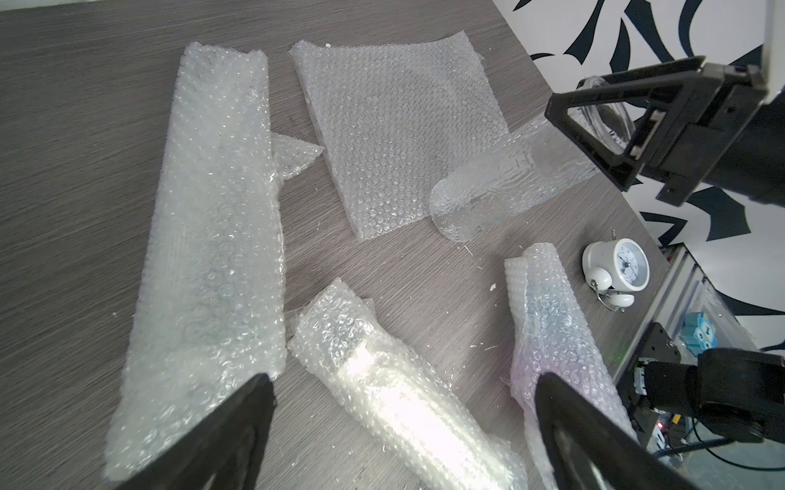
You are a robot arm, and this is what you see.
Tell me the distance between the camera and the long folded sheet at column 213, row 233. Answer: Around 19.6 cm.
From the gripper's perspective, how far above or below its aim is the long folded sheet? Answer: Roughly 0.1 cm up.
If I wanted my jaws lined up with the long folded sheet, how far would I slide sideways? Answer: Roughly 13.4 cm left.
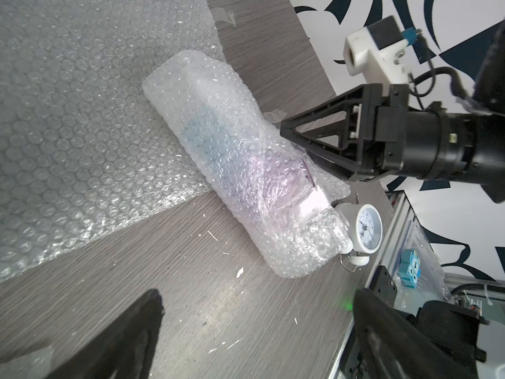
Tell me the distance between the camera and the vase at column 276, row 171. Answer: Around 19.5 cm.
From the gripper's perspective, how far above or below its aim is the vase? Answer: Roughly 0.9 cm up.
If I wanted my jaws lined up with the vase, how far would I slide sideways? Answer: Roughly 2.0 cm right.
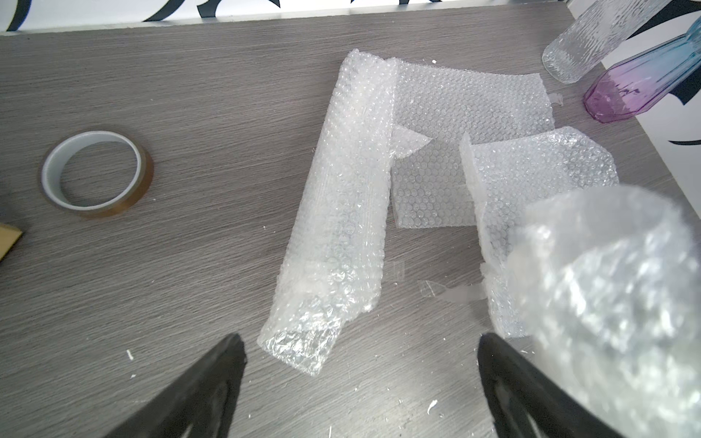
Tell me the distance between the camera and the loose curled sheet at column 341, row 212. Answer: Around 21.6 cm.
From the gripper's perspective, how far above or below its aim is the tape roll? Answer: Roughly 0.4 cm up.
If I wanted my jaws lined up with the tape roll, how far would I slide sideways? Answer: Roughly 27.7 cm left.
